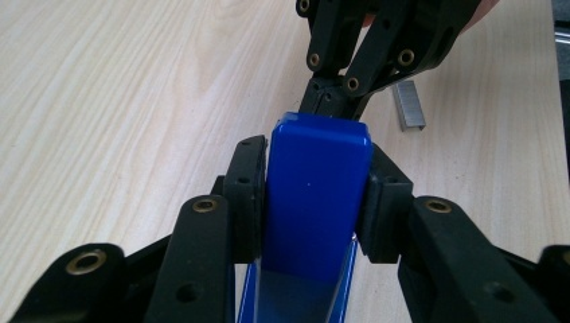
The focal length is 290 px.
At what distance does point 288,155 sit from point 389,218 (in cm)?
3.1

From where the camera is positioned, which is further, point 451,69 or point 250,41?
point 250,41

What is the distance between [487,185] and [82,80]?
0.293 m

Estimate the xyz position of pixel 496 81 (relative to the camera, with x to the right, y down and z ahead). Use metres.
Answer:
(0.148, -0.056, 0.202)

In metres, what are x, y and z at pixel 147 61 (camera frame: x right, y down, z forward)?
(-0.108, -0.079, 0.228)

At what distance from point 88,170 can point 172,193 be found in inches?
2.49

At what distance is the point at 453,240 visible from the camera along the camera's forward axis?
0.060 metres

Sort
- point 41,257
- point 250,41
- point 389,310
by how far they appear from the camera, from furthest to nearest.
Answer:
point 250,41
point 41,257
point 389,310

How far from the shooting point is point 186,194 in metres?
0.183

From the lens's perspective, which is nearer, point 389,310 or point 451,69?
point 389,310

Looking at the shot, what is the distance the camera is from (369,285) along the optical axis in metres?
0.156

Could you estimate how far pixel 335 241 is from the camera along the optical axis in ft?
0.248

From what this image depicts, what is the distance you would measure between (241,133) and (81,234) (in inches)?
4.56

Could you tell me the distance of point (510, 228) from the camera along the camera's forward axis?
16.3 cm

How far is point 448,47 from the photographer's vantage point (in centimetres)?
10.0

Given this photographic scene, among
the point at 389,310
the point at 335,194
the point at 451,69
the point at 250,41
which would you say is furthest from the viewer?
the point at 250,41

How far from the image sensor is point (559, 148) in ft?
0.590

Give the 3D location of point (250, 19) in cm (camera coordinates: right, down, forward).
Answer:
(-2.8, -11.7, 24.0)

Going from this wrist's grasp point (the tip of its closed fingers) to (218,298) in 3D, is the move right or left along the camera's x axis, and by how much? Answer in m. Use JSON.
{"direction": "left", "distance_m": 0.021}

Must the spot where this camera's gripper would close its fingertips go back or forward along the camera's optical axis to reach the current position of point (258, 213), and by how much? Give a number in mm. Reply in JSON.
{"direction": "back", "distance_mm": 36}

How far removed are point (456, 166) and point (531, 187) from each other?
0.043m

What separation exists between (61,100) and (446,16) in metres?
0.254

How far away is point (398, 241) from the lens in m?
0.077

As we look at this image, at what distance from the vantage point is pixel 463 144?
185 millimetres

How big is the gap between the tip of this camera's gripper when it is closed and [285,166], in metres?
0.042

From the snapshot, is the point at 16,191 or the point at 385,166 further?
the point at 16,191

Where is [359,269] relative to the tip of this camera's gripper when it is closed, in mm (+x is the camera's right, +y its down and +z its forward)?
(31, 57, 48)
